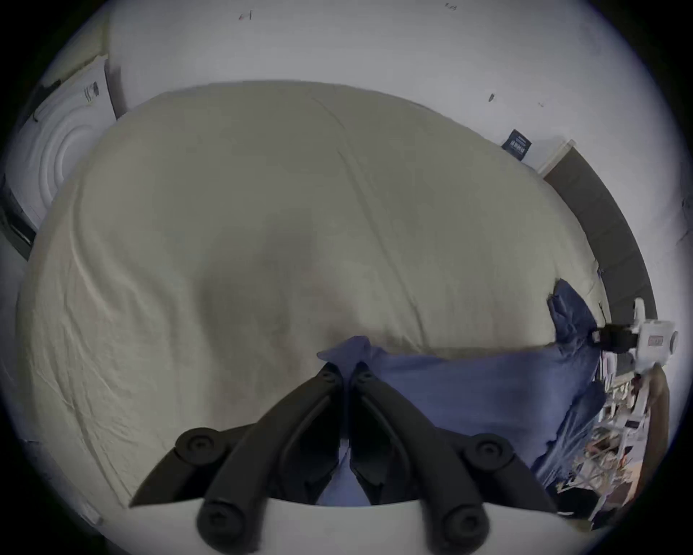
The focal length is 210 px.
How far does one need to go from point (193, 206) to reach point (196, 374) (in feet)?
0.58

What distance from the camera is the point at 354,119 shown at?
341mm

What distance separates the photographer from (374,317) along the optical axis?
0.591 feet

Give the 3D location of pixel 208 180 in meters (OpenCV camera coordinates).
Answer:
(-0.172, -0.123, 0.199)

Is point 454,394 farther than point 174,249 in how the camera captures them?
Yes

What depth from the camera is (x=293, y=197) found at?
0.21 m

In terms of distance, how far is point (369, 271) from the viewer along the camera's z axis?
197 millimetres

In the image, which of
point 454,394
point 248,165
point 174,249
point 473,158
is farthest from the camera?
point 473,158

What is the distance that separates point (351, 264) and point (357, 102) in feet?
1.65

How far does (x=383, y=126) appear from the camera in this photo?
35.5cm

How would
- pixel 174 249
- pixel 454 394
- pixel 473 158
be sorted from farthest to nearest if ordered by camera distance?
pixel 473 158
pixel 454 394
pixel 174 249

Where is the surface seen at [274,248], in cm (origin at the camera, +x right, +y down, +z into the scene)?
(-6.8, -2.8, 18.3)

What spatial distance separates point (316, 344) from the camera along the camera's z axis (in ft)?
0.52

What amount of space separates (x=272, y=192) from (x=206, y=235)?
0.09 meters

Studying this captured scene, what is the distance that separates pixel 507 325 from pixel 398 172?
0.888 feet

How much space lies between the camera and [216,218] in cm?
18.1

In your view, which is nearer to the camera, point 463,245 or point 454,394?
point 454,394

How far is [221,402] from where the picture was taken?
0.401 feet

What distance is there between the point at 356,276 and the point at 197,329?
0.495 feet

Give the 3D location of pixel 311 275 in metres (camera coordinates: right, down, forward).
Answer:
(-0.032, -0.003, 0.182)

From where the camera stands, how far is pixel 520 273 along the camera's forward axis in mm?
265

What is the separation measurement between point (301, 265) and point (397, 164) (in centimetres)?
23.6
